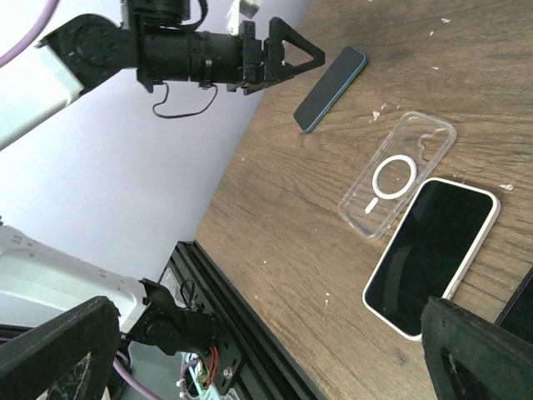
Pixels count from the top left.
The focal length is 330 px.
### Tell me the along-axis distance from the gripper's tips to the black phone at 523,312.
About 0.112 m

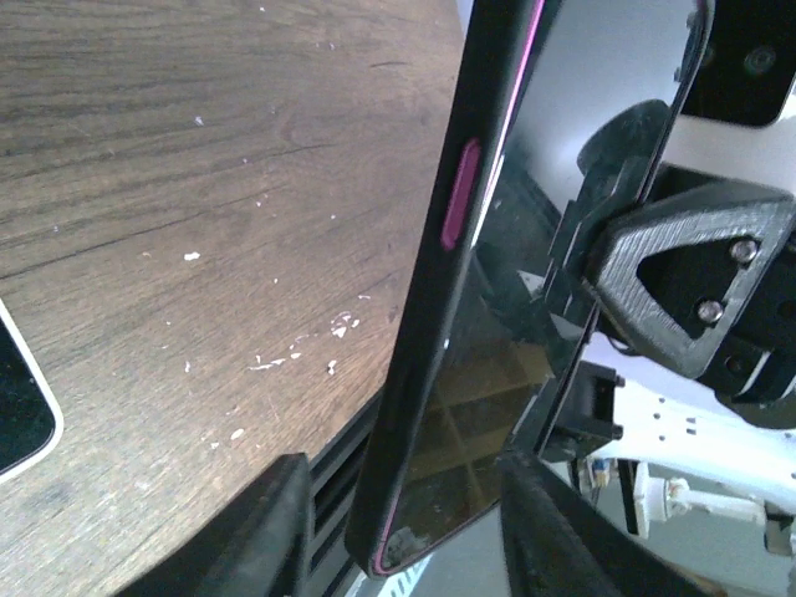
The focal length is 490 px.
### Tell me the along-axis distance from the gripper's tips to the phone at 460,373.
About 0.014 m

